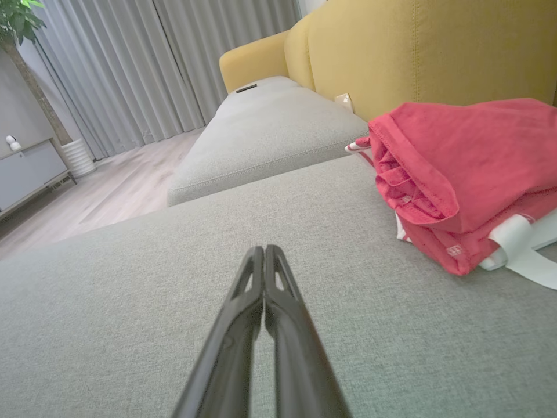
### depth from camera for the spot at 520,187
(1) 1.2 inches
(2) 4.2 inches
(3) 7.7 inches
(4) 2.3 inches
3

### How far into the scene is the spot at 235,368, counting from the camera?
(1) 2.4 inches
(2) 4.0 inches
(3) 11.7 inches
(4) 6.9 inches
1

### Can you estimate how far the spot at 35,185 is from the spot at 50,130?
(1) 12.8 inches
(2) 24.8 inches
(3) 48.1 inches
3

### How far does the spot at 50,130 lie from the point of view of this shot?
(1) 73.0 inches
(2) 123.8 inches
2

